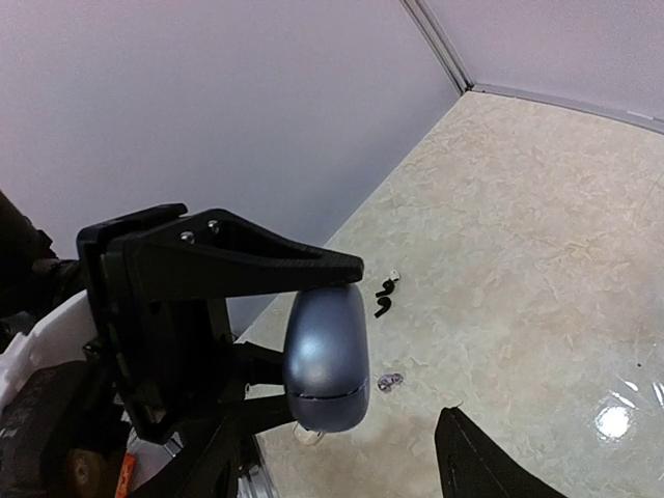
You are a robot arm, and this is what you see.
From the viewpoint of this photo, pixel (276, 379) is 6.7 inches away.
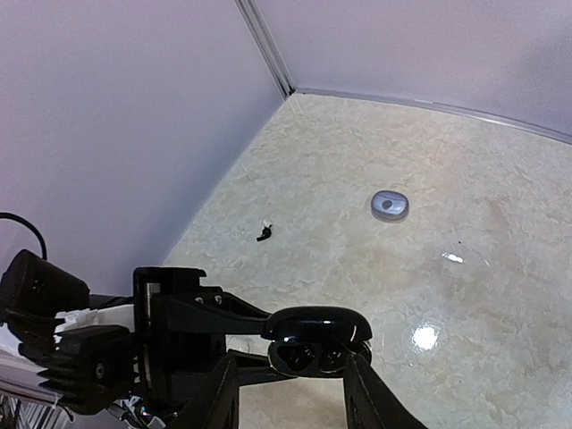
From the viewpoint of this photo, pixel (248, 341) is 17.8 inches away.
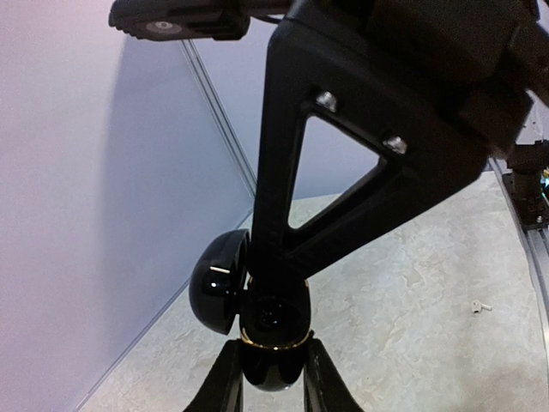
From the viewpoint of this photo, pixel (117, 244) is 23.0 inches away.
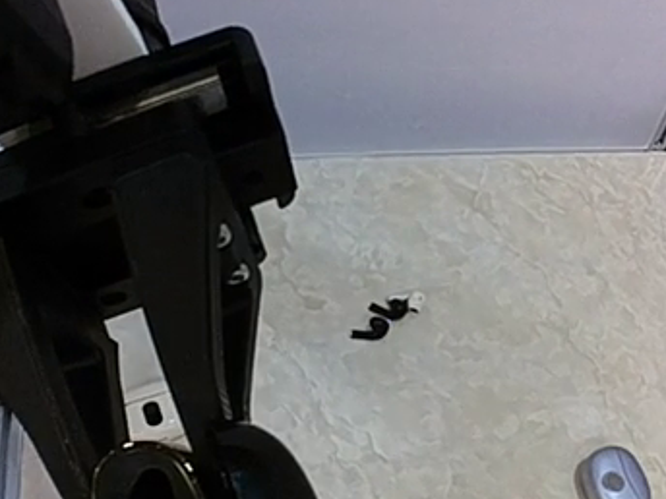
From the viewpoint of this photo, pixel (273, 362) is 20.2 inches away.
